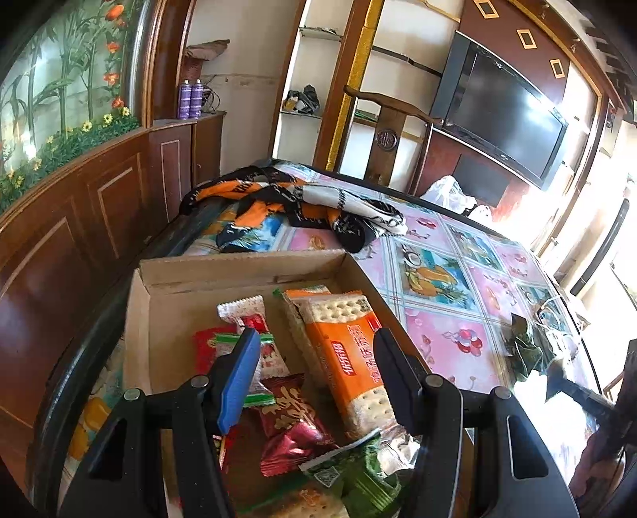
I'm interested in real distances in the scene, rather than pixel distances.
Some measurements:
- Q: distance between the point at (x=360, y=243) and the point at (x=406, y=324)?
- They're about 12.0 cm apart.
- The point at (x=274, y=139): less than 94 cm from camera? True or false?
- False
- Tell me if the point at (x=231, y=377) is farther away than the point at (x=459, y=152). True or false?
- False
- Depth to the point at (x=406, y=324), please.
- The depth is 25.0 cm.
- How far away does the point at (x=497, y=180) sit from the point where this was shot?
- Approximately 137.0 cm.
